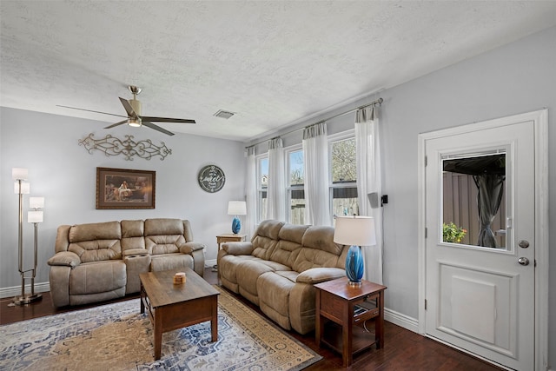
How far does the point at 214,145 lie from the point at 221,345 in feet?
13.6

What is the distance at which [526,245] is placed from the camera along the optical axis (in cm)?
210

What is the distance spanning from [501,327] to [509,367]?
0.97 feet

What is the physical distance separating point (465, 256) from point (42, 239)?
565 cm

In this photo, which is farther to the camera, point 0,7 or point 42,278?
point 42,278

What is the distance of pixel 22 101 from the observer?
365cm

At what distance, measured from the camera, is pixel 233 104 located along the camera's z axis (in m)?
3.77

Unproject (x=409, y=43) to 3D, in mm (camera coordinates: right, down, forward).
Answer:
(1114, -1199, 2244)

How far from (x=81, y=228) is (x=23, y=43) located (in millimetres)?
2772

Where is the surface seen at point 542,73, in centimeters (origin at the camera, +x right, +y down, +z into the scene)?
(206, -87, 207)

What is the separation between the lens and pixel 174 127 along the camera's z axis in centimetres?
504

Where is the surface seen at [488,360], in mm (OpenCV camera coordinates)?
(1810, 1500, 2277)

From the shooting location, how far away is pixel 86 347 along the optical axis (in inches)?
96.6

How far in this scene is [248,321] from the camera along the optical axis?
9.88 feet

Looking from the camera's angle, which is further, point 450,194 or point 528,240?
point 450,194

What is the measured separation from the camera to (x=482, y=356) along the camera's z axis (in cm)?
232

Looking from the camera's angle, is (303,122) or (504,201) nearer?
(504,201)

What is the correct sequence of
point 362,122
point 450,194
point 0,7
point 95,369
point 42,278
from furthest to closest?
point 42,278, point 362,122, point 450,194, point 95,369, point 0,7

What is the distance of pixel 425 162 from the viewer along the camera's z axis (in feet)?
9.11

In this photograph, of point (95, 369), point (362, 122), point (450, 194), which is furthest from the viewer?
point (362, 122)

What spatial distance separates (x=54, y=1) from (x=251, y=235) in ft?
15.2

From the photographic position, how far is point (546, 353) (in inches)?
78.4

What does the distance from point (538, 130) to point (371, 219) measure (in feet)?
4.71
